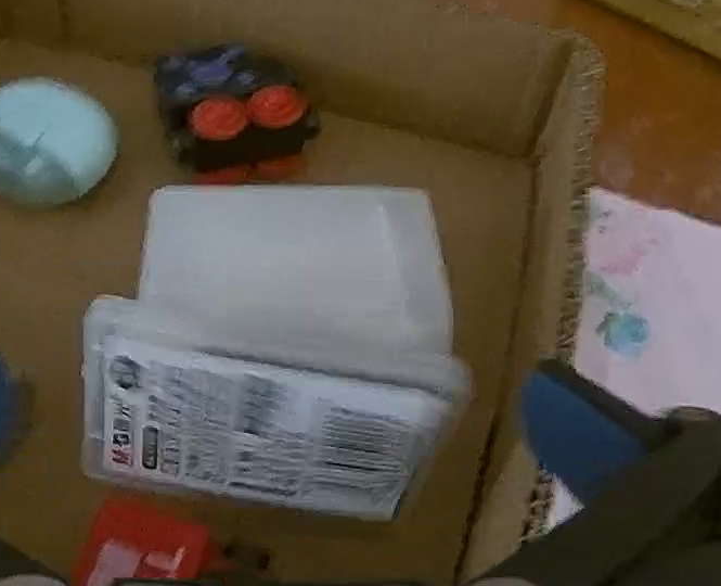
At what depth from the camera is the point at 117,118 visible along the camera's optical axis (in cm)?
30.2

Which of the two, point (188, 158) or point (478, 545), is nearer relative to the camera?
point (478, 545)

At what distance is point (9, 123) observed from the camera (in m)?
0.263

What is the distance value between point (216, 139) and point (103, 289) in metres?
0.063

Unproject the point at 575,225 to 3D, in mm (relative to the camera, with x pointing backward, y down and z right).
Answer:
(-217, -17, 59)

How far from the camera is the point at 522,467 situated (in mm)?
188

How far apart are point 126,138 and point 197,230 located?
98mm

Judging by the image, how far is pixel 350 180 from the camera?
299mm

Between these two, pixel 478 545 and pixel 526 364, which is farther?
pixel 526 364

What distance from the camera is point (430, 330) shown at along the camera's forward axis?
211mm

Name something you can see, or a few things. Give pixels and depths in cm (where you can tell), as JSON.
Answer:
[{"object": "clear labelled case", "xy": [250, 407]}, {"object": "white plastic tub", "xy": [296, 255], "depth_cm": 21.9}, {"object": "teal oval case", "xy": [41, 143], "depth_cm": 25.9}]

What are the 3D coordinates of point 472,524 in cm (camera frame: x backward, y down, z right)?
(-22.2, 6.6, 3.2)

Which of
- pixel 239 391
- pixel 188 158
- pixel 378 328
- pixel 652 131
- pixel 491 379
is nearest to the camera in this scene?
pixel 239 391

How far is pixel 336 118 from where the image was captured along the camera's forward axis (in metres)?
0.315

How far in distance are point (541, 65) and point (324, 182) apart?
9.1 centimetres

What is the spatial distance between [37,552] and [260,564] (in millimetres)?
63

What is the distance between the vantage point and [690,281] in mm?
302

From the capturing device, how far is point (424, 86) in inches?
11.67
